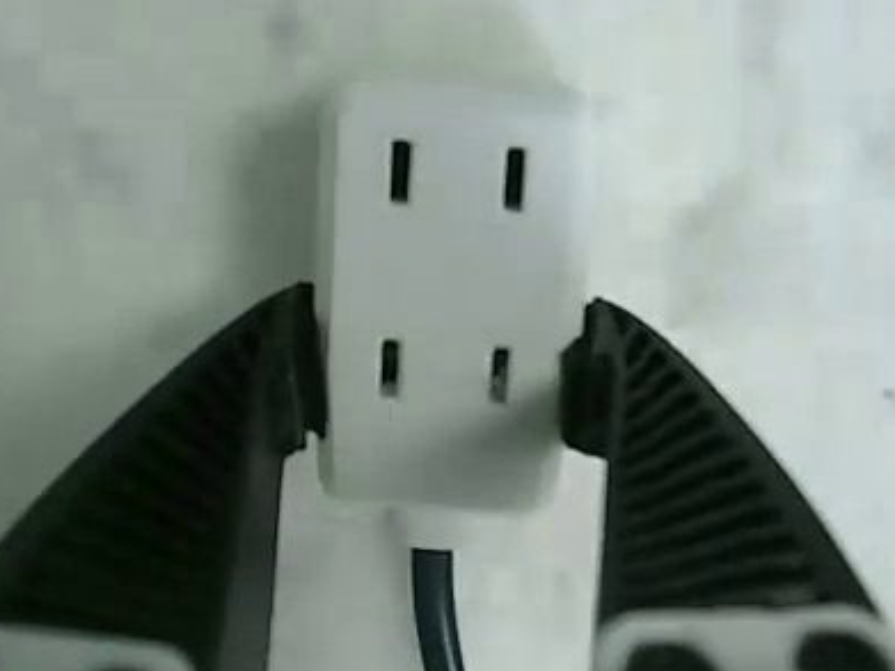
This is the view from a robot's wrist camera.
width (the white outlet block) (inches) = 1.3
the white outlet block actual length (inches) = 2.1
